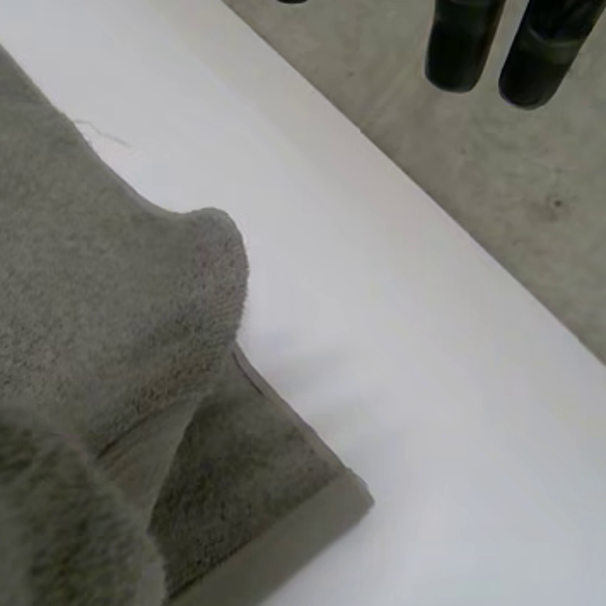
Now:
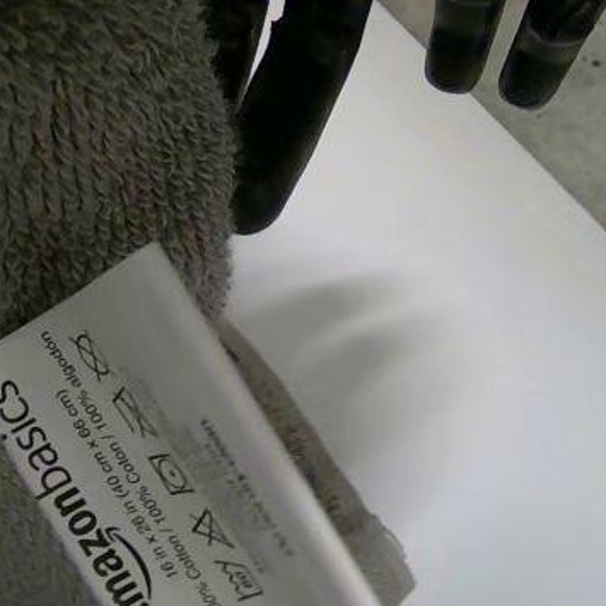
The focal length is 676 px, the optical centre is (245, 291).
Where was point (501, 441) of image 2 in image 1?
[514, 537]
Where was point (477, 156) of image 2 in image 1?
[470, 287]
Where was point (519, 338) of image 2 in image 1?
[519, 450]
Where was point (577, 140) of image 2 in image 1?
[547, 263]
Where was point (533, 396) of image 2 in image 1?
[533, 497]
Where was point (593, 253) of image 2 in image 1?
[566, 361]
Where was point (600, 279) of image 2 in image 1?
[573, 384]
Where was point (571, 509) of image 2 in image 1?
[568, 585]
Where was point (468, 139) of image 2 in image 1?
[462, 271]
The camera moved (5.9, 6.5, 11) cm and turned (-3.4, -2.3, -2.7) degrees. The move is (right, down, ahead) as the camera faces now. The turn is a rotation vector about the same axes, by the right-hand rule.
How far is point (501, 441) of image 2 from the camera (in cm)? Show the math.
Same point in image 1: (514, 537)
Lens distortion: small
With the camera's turn undone = (514, 537) rotated by (3.4, 2.3, 2.7) degrees = (529, 509)
Parallax in y = 509 − 441 = 68 px
Pixels from centre = 509 − 291 = 218 px
Depth = (focal length × move down − pixels from centre × move ahead) / parallax = (676 × 6.5 − 218 × 11) / 68 = (4394 − 2398) / 68 = 1996 / 68 = 29.4 cm
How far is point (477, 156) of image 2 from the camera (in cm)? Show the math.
Same point in image 1: (470, 287)
Lens distortion: small
With the camera's turn undone = (470, 287) rotated by (3.4, 2.3, 2.7) degrees = (502, 258)
Parallax in y = 258 − 156 = 102 px
Pixels from centre = 258 − 291 = -33 px
Depth = (focal length × move down − pixels from centre × move ahead) / parallax = (676 × 6.5 − (-33) × 11) / 102 = (4394 − (-363)) / 102 = 4757 / 102 = 46.6 cm
